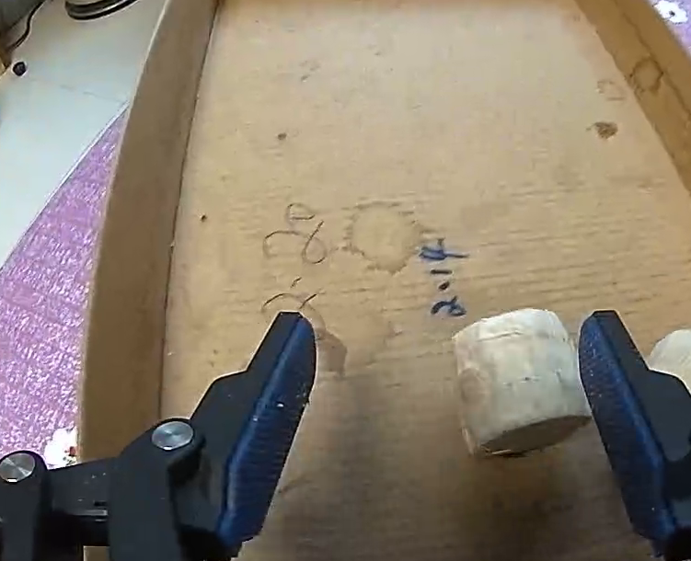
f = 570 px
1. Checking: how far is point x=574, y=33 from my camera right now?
24.2 cm, roughly.
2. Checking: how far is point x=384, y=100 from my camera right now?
21.8 cm, roughly.
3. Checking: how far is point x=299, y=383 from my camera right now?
11.4 cm, roughly.
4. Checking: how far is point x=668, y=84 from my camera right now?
19.6 cm, roughly.
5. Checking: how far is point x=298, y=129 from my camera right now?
21.2 cm, roughly.
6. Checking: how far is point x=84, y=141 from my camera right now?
138.3 cm, roughly.
